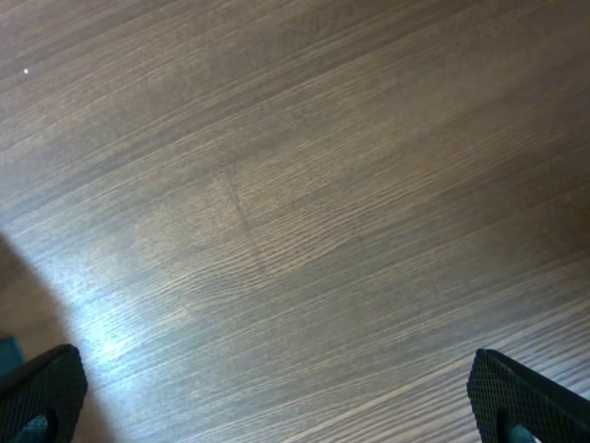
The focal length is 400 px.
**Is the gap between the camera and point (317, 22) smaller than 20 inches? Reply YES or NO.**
YES

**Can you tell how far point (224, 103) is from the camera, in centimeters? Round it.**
35 centimeters

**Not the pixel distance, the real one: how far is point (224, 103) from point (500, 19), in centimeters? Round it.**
25 centimeters

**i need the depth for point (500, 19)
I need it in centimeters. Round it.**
34 centimeters

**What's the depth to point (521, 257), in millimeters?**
322 millimeters

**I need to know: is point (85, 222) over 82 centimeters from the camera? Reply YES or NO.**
NO

